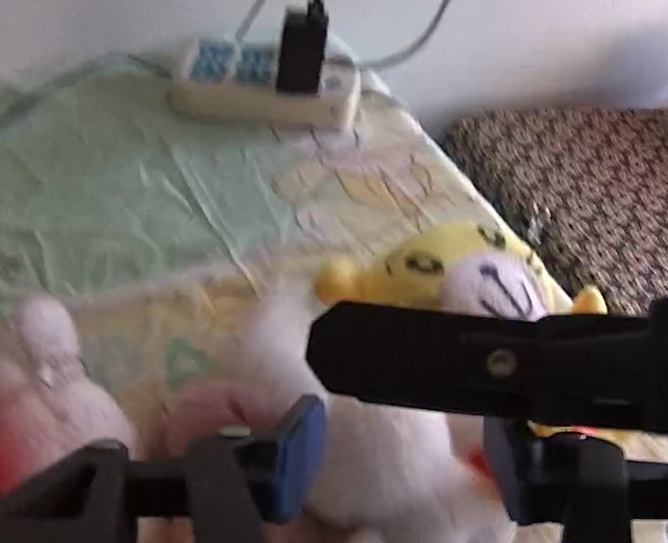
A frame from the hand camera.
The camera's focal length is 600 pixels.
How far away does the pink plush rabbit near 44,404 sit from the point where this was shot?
Looks like 0.235 metres.
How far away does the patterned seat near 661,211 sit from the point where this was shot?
Looks like 0.717 metres.
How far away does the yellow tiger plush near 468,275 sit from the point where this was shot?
Looks like 0.300 metres.
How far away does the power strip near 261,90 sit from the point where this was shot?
Looks like 0.489 metres.
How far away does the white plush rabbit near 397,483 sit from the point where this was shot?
Looks like 0.228 metres.
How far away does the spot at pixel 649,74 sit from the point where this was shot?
Looks like 0.963 metres.
